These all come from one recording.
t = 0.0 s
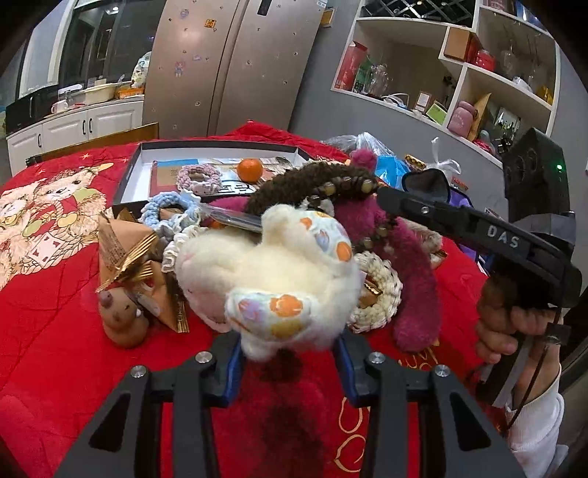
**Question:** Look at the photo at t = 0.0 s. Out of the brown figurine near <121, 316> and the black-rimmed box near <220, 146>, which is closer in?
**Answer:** the brown figurine

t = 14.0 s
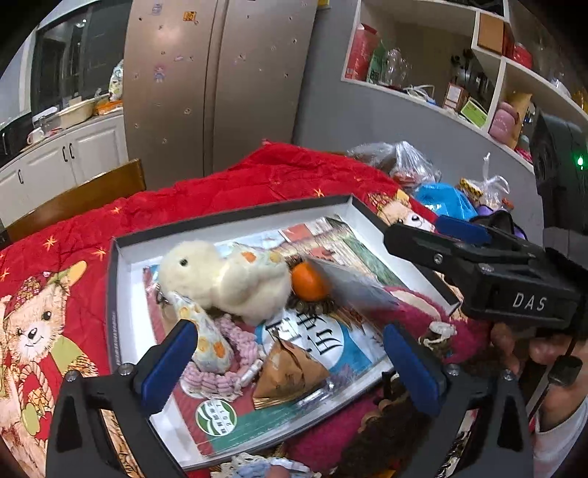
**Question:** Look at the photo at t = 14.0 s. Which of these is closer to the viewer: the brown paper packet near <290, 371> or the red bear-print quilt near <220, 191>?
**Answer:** the brown paper packet

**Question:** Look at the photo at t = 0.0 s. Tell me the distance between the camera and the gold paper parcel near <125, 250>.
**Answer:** 113 millimeters

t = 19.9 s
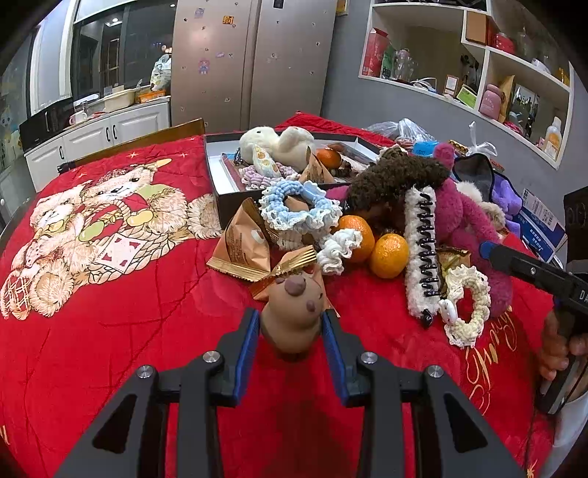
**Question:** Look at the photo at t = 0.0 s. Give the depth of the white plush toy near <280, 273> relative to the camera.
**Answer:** 92 millimeters

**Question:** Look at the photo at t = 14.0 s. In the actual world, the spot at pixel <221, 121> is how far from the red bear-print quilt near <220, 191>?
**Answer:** 838 millimeters

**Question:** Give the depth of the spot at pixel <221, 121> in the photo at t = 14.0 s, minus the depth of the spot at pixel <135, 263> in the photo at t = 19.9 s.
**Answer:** 764 millimeters

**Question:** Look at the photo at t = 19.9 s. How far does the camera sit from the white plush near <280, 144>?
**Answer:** 272 millimeters

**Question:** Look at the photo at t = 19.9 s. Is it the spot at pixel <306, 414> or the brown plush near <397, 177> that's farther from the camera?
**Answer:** the brown plush near <397, 177>

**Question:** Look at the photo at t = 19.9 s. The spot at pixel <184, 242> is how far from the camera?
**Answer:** 190 millimeters

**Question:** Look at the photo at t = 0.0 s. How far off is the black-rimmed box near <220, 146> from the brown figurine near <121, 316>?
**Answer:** 350 millimeters

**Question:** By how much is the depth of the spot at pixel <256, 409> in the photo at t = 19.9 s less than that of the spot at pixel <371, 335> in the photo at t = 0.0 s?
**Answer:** 72 millimeters

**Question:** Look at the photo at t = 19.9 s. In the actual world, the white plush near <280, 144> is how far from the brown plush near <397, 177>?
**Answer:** 161 millimeters

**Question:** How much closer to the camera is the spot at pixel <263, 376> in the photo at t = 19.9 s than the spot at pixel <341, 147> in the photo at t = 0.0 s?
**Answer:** 604 millimeters

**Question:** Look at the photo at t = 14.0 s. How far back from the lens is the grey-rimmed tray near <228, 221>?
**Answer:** 241 millimeters

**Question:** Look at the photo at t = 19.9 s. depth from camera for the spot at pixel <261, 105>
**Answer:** 1070 millimeters

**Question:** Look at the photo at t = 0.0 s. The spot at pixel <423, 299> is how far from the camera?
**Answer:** 163 millimeters

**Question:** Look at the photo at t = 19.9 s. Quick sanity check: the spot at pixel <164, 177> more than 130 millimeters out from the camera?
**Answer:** yes

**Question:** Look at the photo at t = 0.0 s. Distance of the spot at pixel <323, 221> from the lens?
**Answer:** 96 millimeters

